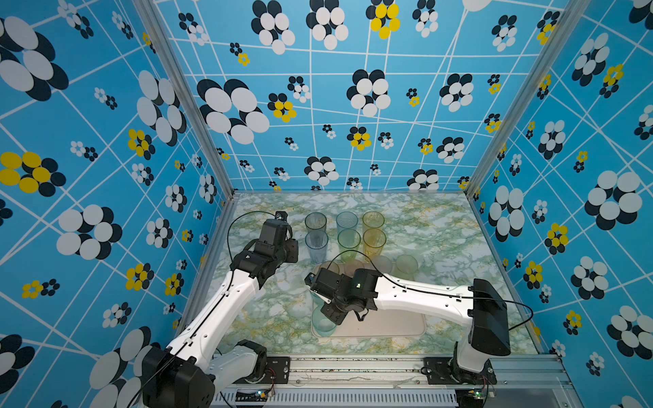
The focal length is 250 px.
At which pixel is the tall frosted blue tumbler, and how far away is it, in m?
(344, 220), 1.002 m
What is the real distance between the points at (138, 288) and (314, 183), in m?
0.788
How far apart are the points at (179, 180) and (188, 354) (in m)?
0.671
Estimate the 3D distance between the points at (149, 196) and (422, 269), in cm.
95.7
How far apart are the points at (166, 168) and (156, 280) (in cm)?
35.3
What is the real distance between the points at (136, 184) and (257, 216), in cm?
49.2
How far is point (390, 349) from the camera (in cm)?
79.4
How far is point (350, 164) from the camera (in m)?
1.152
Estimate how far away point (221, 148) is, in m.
1.080
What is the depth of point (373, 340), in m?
0.809
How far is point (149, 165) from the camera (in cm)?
73.2
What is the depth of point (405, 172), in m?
1.190
